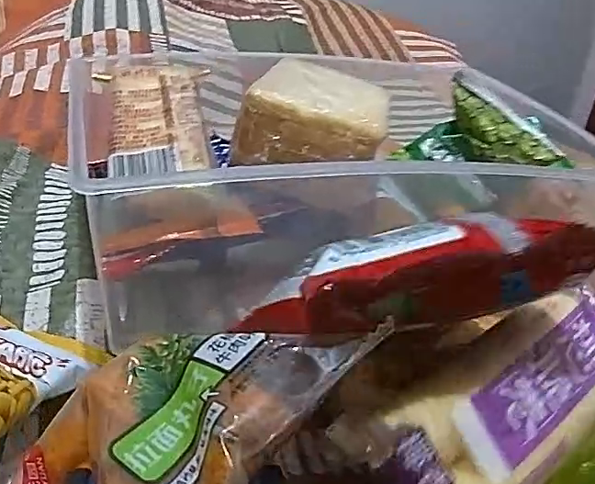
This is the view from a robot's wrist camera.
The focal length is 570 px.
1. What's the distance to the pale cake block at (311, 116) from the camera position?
Relative to the camera, the pale cake block at (311, 116) sits at a depth of 0.21 metres.
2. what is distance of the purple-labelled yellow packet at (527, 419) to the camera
The purple-labelled yellow packet at (527, 419) appears at a camera distance of 0.13 metres.
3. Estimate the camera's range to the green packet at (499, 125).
Judging by eye, the green packet at (499, 125) is 0.23 metres from the camera.
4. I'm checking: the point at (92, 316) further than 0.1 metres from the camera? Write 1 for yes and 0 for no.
1
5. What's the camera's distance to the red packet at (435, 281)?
The photo places the red packet at (435, 281) at a depth of 0.11 metres.
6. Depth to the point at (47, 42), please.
Looking through the camera, the point at (47, 42) is about 0.52 metres away.
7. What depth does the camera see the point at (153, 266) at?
The photo places the point at (153, 266) at a depth of 0.18 metres.
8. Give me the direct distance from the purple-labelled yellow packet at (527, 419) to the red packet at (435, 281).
The direct distance between the purple-labelled yellow packet at (527, 419) and the red packet at (435, 281) works out to 0.05 metres.
